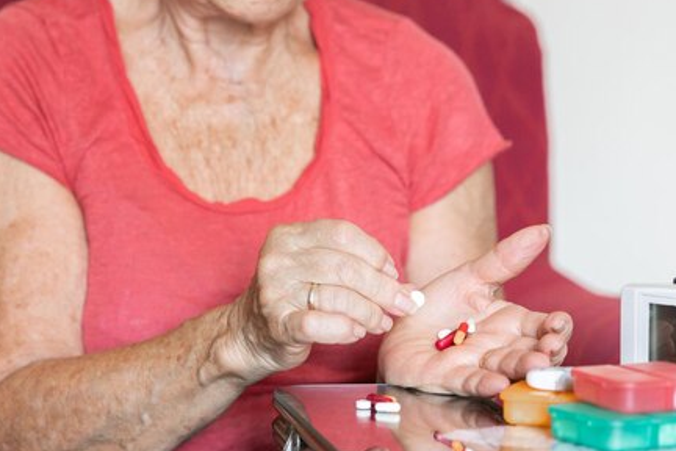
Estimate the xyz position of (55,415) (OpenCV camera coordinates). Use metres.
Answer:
(-0.25, 0.17, 1.26)

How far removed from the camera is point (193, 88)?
1.52 m

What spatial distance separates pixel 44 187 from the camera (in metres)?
1.41

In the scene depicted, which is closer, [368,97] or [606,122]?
[368,97]

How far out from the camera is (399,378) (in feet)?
3.86

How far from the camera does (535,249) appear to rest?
1.13m

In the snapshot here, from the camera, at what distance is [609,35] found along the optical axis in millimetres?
2425

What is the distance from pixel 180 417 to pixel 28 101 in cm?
40

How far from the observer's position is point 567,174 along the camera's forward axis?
2.45 m

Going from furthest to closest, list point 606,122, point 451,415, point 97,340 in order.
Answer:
point 606,122
point 97,340
point 451,415

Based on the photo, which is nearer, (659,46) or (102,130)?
(102,130)

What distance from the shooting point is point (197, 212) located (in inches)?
56.6

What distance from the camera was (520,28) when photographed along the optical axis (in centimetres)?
187

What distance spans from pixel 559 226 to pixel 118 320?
123 cm

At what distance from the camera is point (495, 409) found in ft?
3.45

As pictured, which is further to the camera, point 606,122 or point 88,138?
point 606,122

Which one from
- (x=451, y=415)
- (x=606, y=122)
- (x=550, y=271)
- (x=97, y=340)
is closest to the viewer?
(x=451, y=415)

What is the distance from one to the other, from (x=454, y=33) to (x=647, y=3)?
703 mm

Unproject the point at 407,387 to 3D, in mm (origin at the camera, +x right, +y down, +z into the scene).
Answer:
(57, 133, 1165)

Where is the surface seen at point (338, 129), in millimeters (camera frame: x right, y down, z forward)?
(1, -103, 1529)

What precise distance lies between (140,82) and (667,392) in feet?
2.63

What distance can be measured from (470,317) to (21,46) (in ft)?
1.89

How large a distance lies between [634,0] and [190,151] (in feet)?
3.94
